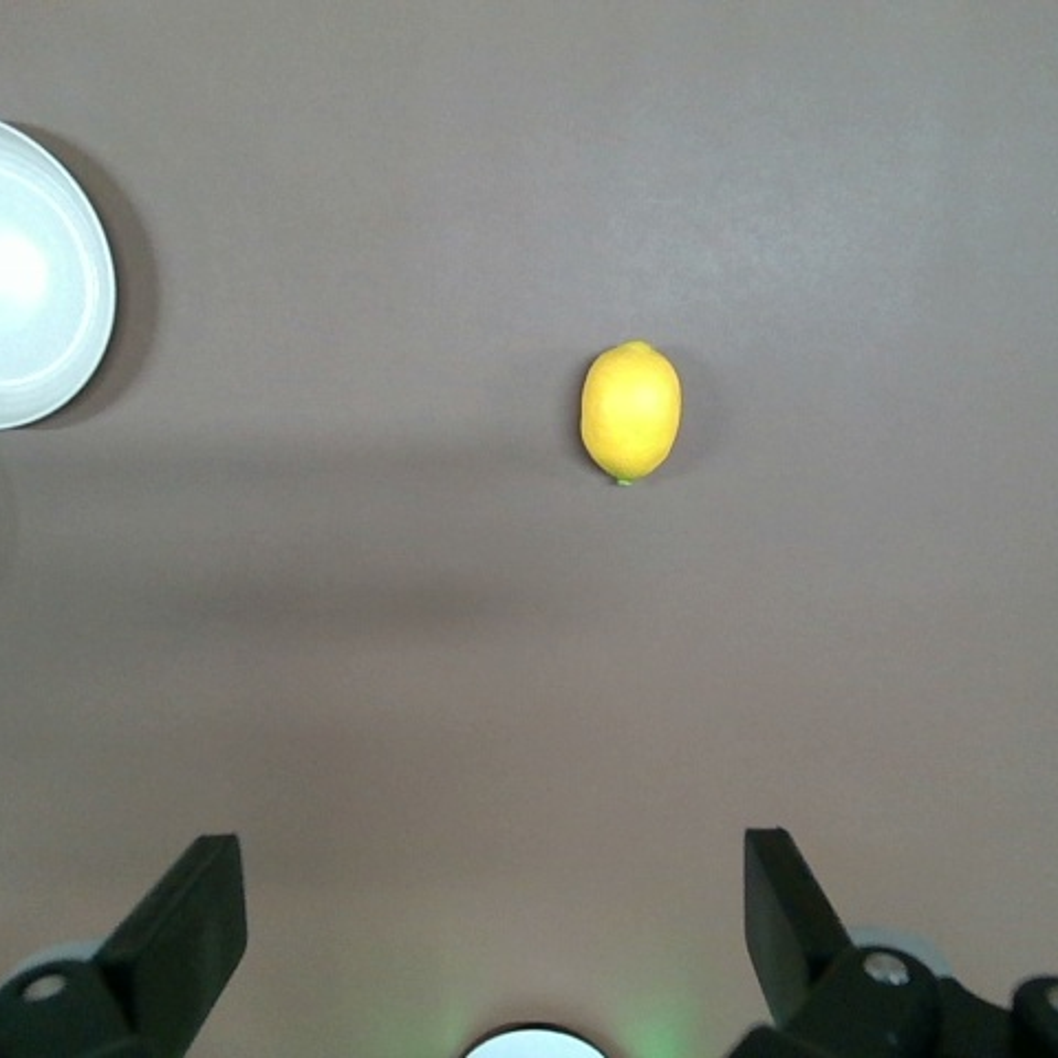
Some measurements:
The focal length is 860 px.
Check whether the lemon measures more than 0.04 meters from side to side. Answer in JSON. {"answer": true}
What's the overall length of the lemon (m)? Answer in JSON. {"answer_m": 0.089}
